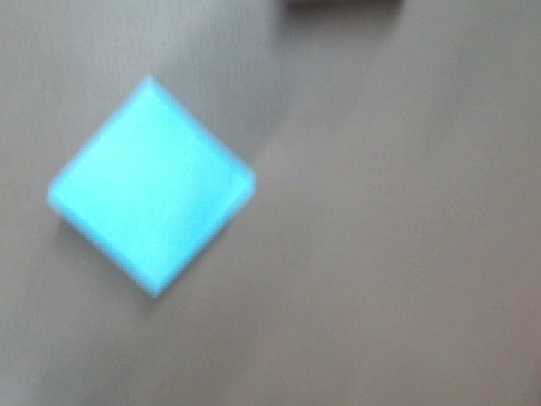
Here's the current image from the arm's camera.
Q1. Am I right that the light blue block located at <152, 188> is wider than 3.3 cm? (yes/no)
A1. Yes

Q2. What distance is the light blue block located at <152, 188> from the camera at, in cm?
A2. 22.7 cm

